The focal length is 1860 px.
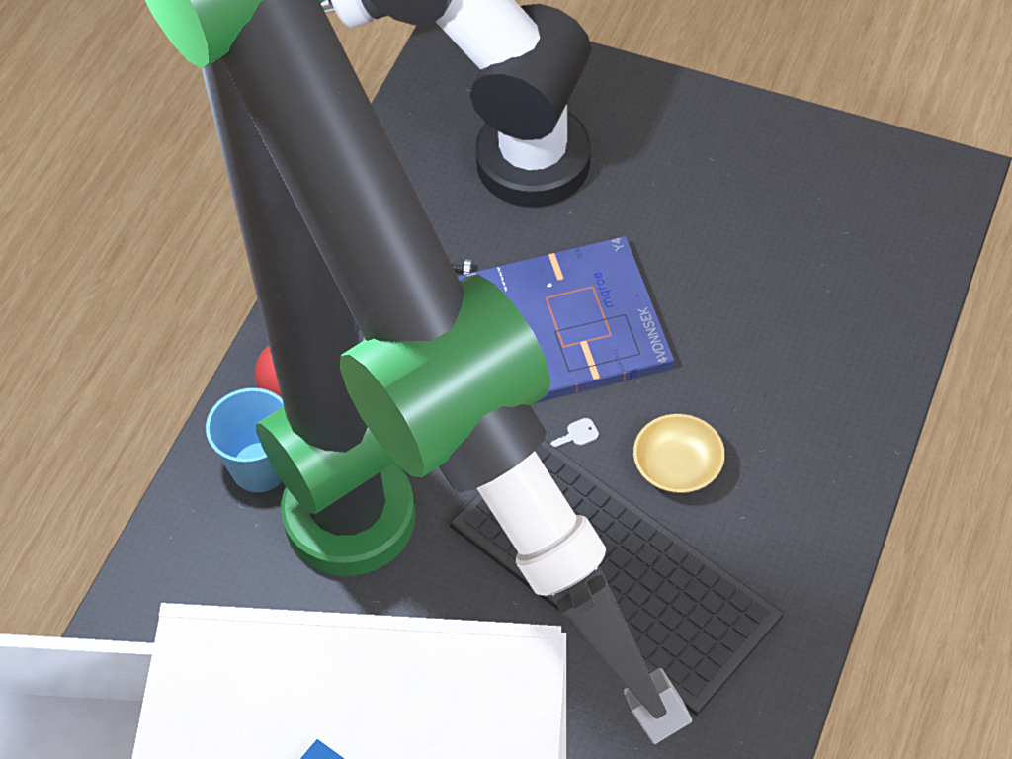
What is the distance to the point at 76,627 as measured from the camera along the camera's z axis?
1.751 m

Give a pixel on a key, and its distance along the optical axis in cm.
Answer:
(578,433), 184.9 cm

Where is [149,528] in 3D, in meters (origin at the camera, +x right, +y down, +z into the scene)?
(-0.346, 0.144, 1.807)

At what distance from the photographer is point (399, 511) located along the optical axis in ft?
5.807

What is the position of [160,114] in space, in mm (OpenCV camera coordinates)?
(-578, -444, 3112)

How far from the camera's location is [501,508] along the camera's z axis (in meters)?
1.249

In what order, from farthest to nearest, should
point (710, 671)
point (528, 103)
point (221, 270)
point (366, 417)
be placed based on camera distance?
point (221, 270), point (528, 103), point (710, 671), point (366, 417)

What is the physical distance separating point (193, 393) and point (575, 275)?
1029mm

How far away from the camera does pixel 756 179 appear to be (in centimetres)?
202.4

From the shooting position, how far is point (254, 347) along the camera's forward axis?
192.1 cm

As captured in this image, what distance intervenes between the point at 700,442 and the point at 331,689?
0.714 m

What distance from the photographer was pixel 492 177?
6.543ft

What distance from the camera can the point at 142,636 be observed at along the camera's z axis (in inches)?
68.66

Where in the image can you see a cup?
(242,438)

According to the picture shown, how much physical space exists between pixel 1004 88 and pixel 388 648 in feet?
7.165

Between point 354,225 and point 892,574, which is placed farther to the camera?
point 892,574

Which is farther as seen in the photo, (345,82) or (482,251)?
(482,251)

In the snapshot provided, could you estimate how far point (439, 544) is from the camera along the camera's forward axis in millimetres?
1789

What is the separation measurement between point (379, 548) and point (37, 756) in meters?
0.505
